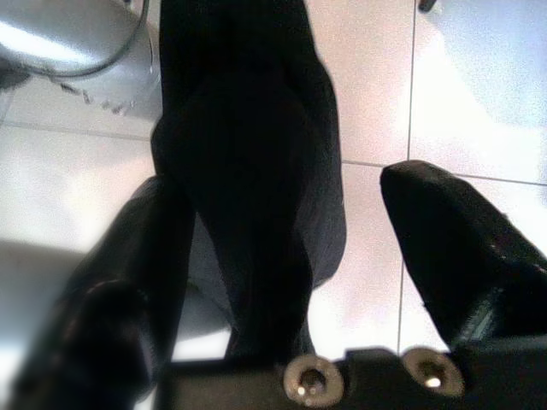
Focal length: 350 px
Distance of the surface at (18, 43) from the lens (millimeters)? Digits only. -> 235
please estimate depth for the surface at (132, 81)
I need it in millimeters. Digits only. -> 298
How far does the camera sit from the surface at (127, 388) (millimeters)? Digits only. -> 62
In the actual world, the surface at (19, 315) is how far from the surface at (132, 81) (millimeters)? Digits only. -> 199
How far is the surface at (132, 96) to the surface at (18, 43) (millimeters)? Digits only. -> 91
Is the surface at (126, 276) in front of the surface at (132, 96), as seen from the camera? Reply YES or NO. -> YES
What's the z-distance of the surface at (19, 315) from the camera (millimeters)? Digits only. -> 204
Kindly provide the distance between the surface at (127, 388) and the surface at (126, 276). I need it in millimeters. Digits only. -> 21
